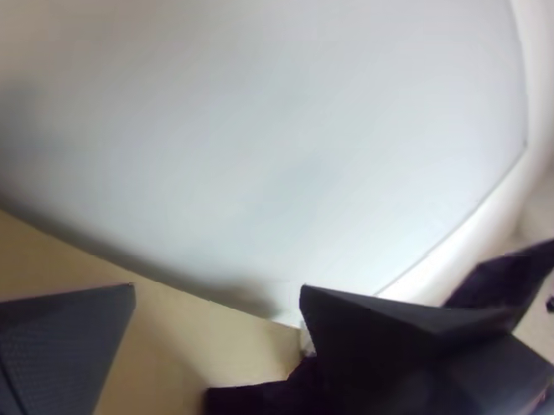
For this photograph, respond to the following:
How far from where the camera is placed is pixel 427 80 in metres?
0.577

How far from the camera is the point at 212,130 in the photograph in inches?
19.57

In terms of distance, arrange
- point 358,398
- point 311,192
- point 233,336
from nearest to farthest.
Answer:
point 358,398 < point 233,336 < point 311,192

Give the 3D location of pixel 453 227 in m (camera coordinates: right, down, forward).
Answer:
(0.764, 0.076, 1.066)

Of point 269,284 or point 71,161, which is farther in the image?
point 269,284

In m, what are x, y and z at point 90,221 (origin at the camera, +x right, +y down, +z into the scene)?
(-0.389, 0.027, 0.515)

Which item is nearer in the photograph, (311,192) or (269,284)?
(311,192)

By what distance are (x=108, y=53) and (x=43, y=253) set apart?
336 millimetres

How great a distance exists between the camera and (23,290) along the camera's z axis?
26.9 centimetres

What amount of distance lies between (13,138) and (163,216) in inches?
13.93

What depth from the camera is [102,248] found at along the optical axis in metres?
0.571

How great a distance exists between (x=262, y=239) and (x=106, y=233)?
14.91 inches

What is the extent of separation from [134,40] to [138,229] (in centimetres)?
39.6

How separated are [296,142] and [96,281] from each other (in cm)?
45.4

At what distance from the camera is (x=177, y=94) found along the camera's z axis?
1.417 ft

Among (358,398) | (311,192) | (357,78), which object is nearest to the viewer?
(358,398)

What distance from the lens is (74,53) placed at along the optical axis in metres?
0.318

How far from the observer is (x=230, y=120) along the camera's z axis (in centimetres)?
49.6

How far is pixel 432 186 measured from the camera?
0.830 meters

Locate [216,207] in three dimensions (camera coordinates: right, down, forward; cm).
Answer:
(-12.9, -0.1, 61.0)

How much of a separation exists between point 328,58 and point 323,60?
11mm

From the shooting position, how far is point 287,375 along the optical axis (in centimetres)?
64.0

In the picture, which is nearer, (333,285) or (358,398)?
(358,398)
